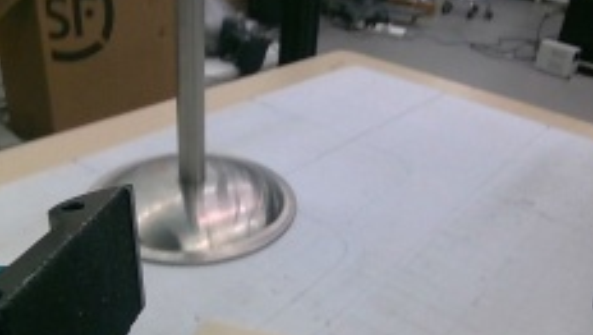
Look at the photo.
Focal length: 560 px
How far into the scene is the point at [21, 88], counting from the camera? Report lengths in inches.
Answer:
Approximately 67.9 in
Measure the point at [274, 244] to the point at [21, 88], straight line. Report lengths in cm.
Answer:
Approximately 161.4 cm
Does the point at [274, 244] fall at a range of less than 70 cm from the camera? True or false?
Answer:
True
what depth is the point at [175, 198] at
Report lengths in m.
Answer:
Approximately 0.391 m
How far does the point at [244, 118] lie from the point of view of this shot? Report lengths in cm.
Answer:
Approximately 54.5 cm
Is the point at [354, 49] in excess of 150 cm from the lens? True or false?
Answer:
True
